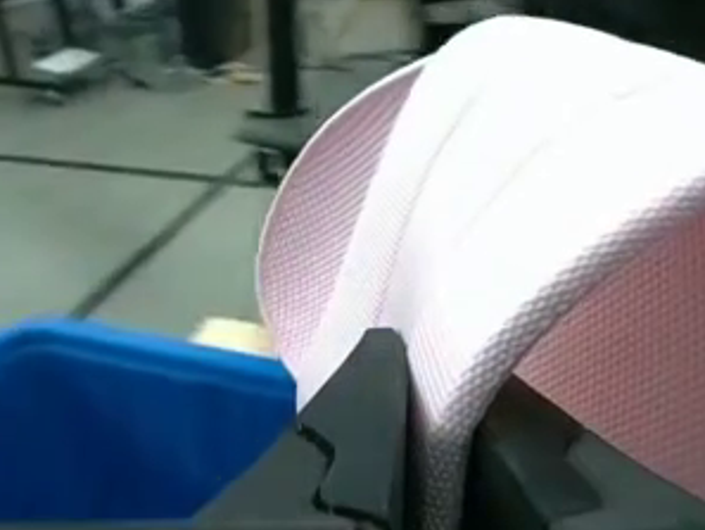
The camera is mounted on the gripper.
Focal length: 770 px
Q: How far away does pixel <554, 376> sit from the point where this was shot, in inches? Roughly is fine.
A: 6 in
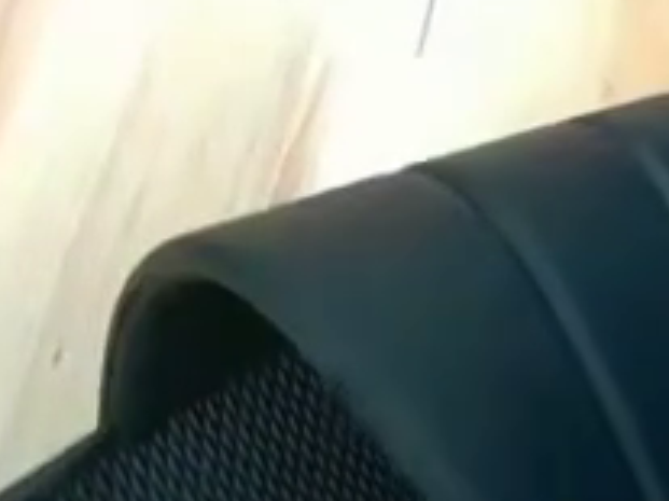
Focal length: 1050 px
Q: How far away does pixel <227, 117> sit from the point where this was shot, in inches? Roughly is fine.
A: 7 in
